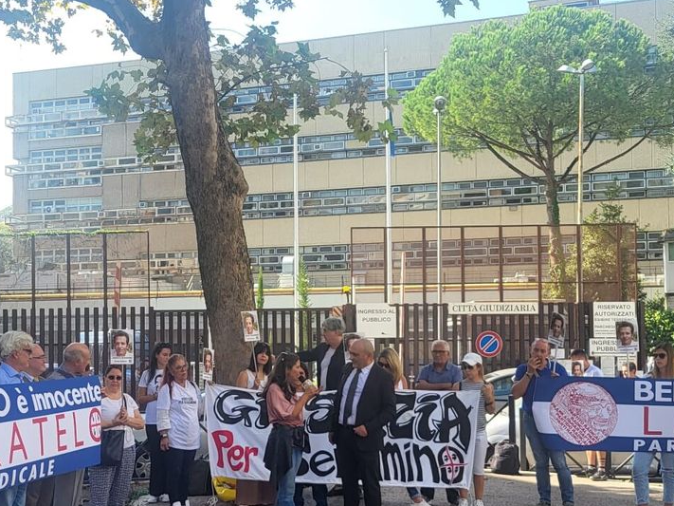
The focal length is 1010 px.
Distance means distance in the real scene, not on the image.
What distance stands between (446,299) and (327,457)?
30185 mm

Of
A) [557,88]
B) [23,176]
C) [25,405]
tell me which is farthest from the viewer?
[23,176]

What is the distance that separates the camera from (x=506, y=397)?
17570 millimetres

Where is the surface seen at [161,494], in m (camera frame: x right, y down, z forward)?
(-2.14, 2.95, 12.12)

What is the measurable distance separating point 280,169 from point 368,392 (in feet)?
162

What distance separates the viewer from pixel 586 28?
167ft

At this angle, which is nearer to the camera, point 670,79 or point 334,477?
point 334,477

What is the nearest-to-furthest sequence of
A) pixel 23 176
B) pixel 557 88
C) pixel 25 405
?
pixel 25 405 → pixel 557 88 → pixel 23 176

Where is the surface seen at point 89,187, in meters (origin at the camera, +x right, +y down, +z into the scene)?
(-16.27, -4.33, 65.58)

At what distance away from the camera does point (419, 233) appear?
53.7m

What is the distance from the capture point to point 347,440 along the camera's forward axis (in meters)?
9.75

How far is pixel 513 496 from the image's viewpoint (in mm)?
13102

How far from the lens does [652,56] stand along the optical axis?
51.2 m

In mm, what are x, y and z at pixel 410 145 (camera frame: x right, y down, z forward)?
(4038, -5959, 58046)

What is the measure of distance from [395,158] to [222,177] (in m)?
44.8

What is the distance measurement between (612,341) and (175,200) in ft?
152

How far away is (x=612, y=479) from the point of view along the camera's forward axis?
15043 mm

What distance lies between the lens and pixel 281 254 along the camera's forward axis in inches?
2291

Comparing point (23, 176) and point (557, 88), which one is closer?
point (557, 88)

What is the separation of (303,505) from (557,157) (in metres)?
44.0

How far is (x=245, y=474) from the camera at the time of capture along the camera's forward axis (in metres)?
11.4

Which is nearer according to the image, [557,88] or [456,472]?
[456,472]

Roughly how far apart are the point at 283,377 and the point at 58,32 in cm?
939
